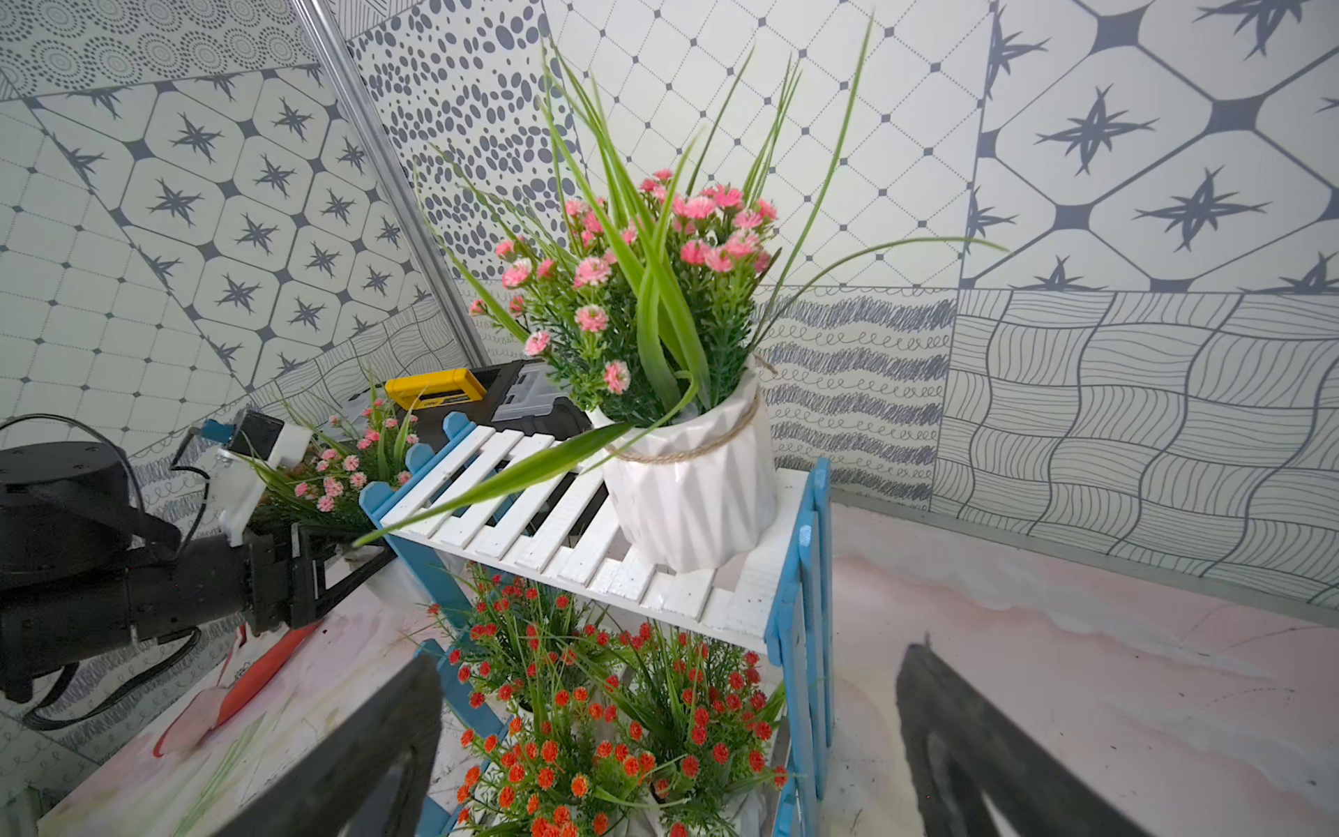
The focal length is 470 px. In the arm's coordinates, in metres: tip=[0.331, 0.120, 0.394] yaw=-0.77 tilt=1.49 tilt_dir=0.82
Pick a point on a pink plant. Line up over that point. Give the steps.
Pink plant: pixel (593, 318)
Where the gripper would land: below the picture
Error right in the picture: about -0.016 m
Error up in the picture: about 0.084 m
Picture right, in the arm's axes = (cos(yaw), sin(yaw)) = (cos(-0.77), sin(-0.77)) = (0.718, -0.696)
Picture up, in the arm's axes = (-sin(yaw), cos(yaw)) = (0.696, 0.718)
Move = error right * picture right + error up * picture up = -0.016 * (0.718, -0.696) + 0.084 * (0.696, 0.718) = (0.047, 0.071) m
New position = tip + move = (0.331, 0.120) + (0.047, 0.071) = (0.378, 0.191) m
Distance to move = sqrt(0.047^2 + 0.071^2) = 0.085 m
Already lined up (within 0.02 m)? 0.085 >= 0.02, so no
